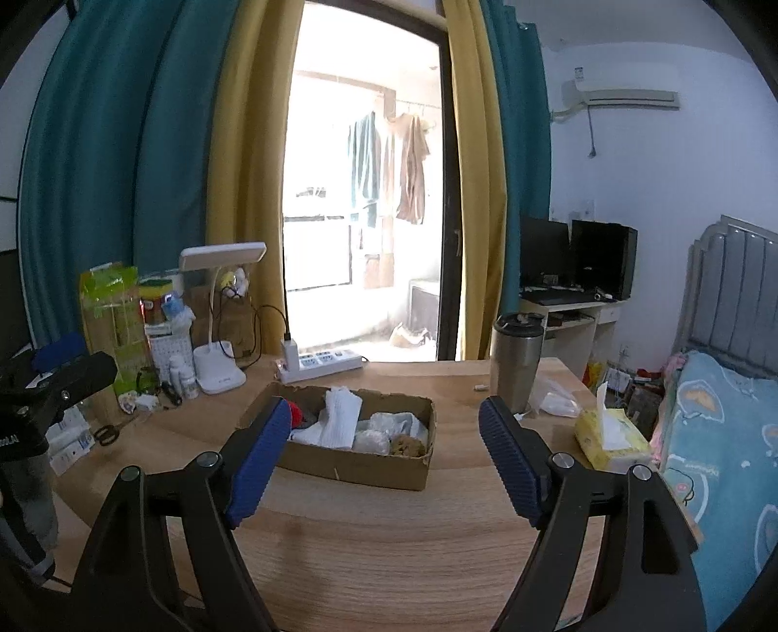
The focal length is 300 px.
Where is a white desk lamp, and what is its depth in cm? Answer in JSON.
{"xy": [217, 372], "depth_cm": 56.0}
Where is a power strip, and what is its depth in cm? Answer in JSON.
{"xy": [325, 363], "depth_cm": 62.8}
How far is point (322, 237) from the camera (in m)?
2.13
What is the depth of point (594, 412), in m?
0.36
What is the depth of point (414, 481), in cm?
31.7
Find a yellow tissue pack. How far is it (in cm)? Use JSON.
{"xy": [611, 442], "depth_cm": 28.1}
